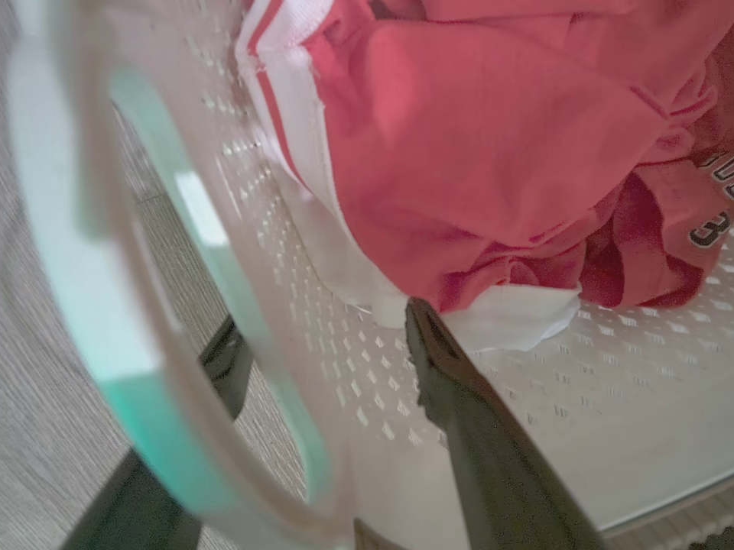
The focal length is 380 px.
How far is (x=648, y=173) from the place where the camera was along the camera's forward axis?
17.4cm

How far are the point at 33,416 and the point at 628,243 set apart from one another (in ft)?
1.205

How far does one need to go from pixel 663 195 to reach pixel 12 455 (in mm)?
416

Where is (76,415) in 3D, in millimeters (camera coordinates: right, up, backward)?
(-193, -94, -235)

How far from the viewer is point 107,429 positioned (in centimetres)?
24.3

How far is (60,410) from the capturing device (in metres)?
0.232

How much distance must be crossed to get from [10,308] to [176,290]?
98 millimetres

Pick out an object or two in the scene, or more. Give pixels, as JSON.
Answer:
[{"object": "laundry basket handle", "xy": [69, 252]}]

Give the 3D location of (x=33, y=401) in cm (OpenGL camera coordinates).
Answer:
(-21.7, -8.3, -22.6)

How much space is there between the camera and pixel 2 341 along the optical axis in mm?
209

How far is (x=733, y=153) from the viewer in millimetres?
192

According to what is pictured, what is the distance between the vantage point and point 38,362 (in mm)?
218

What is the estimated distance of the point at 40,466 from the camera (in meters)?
0.243

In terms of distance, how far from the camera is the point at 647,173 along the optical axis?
17.3cm
